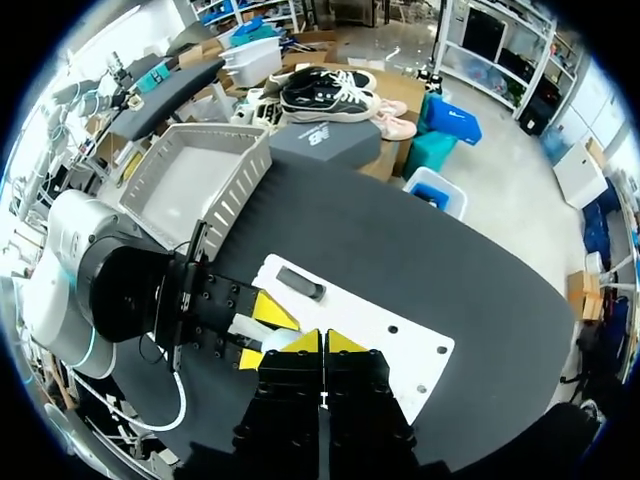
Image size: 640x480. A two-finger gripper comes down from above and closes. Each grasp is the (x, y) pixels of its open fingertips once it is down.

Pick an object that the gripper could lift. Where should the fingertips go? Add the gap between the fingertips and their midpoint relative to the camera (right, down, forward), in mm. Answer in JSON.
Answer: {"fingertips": [[296, 299], [311, 272]], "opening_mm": 42, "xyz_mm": [-27, 46, 274]}

